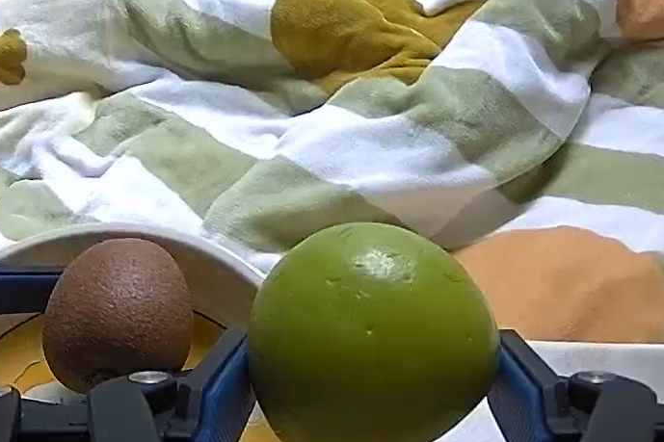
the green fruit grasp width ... 1.7 in
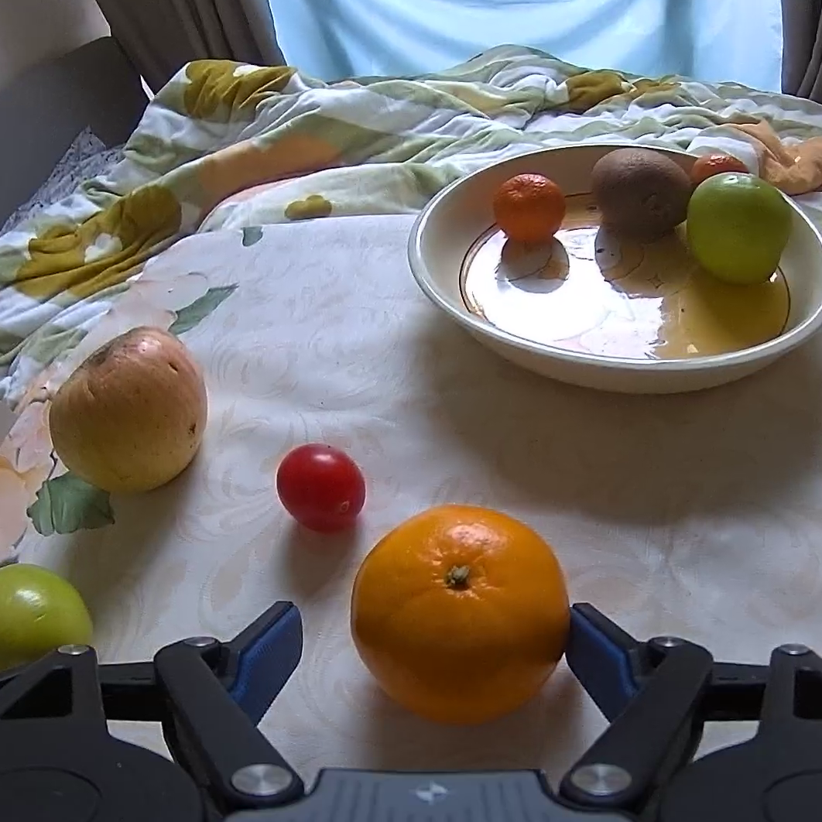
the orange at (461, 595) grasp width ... 1.9 in
